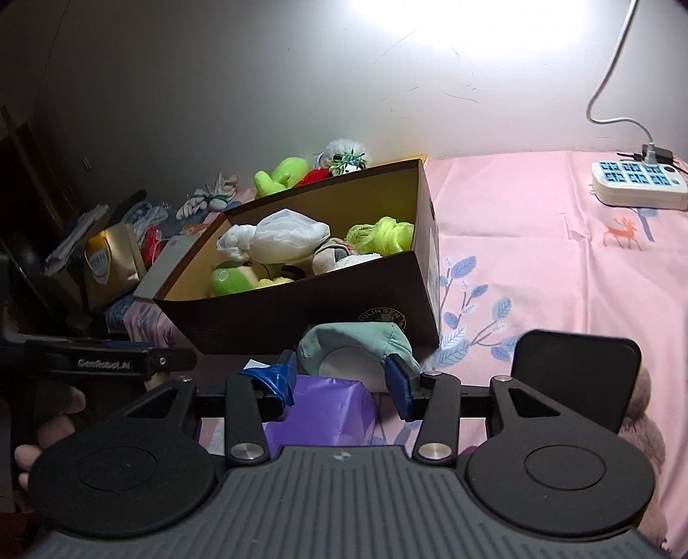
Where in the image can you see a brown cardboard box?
(301, 310)

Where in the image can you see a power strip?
[637,183]

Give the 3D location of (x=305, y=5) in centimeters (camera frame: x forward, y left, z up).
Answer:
(47.9, 8.0, 56.8)

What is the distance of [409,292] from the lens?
0.258 meters

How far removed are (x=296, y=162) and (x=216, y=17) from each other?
457 millimetres

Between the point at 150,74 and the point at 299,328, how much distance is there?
3.270 ft

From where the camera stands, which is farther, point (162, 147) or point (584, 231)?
point (162, 147)

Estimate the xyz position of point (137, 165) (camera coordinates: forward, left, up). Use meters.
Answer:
(1.066, 0.849, 0.471)

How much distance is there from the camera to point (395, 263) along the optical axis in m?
0.240

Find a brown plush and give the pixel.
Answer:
(645, 434)

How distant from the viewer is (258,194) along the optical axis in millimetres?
682

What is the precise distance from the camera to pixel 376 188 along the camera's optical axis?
1.382 ft

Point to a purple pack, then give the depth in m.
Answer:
(327, 413), 0.212 m

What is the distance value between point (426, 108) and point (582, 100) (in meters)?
0.319

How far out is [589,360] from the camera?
0.385ft

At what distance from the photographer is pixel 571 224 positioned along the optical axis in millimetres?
339

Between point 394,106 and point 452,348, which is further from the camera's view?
point 394,106

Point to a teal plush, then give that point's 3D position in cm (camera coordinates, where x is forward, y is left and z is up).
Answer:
(357, 348), at (24.8, -1.1, -5.4)

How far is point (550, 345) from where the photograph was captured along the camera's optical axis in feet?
0.427

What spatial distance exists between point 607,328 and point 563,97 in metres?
0.456

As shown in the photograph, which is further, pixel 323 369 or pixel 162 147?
pixel 162 147

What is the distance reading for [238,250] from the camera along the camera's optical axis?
0.398 metres
